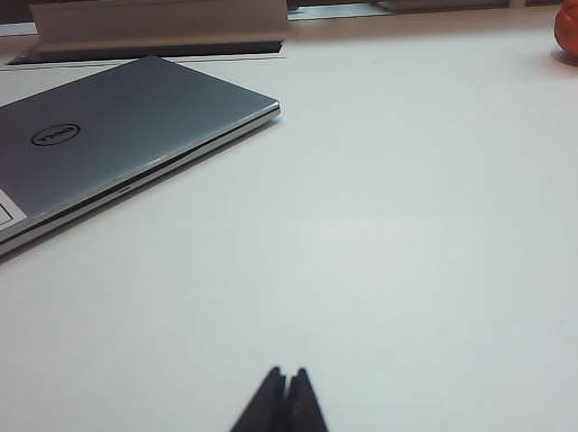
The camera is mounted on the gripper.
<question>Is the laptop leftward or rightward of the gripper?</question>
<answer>left</answer>
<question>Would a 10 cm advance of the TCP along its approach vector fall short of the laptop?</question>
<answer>yes</answer>
